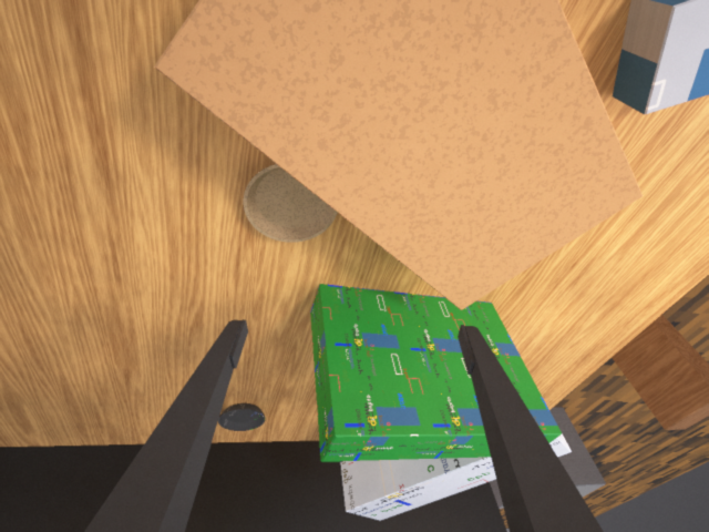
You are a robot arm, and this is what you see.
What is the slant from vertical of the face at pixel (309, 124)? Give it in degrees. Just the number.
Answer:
90
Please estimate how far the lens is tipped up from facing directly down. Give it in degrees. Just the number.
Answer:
43
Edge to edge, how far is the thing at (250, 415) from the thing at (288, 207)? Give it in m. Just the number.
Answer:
0.24
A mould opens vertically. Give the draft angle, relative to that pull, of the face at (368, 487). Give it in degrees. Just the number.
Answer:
0
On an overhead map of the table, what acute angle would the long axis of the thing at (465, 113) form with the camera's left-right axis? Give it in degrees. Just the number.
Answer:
47
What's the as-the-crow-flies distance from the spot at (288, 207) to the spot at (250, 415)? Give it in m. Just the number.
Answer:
0.29
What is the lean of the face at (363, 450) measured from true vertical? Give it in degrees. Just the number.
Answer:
90
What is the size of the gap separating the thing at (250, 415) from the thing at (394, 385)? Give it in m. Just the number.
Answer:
0.16
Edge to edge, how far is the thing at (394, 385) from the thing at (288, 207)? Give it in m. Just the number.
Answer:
0.05
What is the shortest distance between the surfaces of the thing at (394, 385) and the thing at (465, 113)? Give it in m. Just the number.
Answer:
0.04
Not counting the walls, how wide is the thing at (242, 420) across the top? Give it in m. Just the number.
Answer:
0.05
